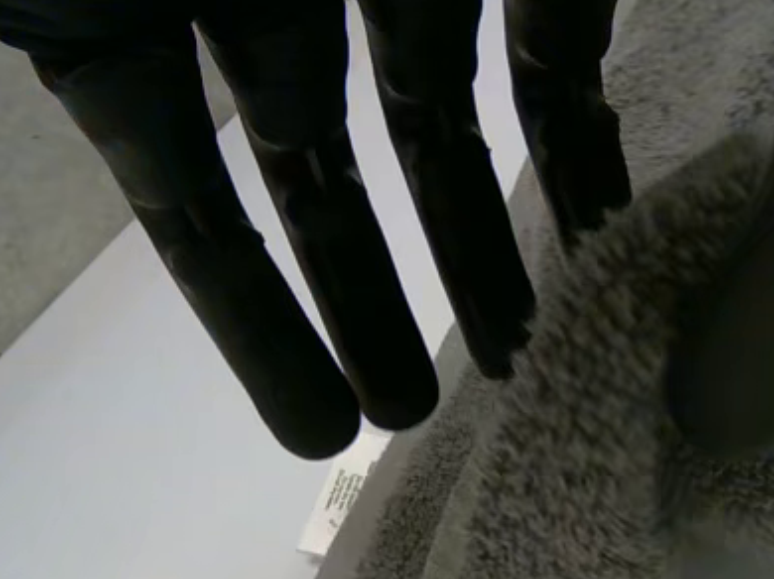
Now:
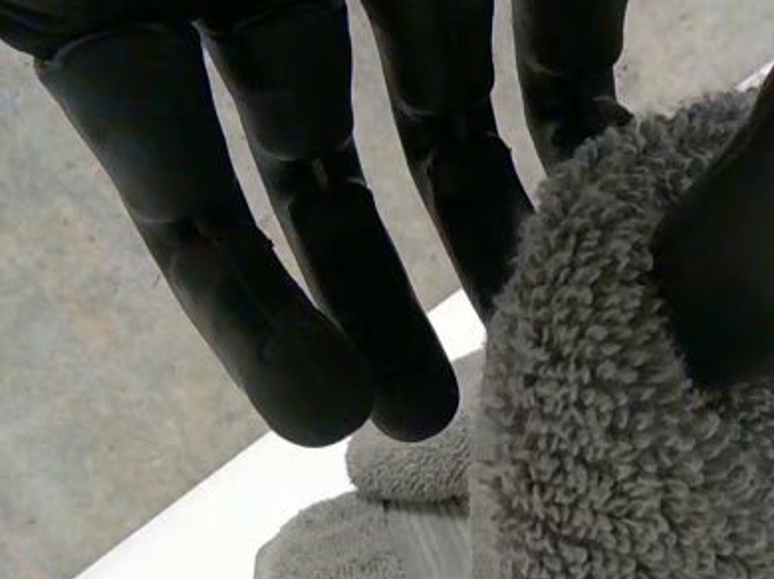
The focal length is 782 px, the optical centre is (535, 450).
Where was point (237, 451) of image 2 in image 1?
out of view
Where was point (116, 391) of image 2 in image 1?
out of view
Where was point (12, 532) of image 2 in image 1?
out of view
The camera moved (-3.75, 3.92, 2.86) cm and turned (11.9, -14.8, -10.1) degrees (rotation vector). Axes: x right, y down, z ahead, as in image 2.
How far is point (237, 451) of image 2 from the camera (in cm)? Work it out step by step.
In image 1: out of view, so can't triangulate
Depth by eye ≈ 67.6 cm
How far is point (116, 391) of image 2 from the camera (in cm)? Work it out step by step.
In image 1: out of view, so can't triangulate
Depth by eye ≈ 63.2 cm
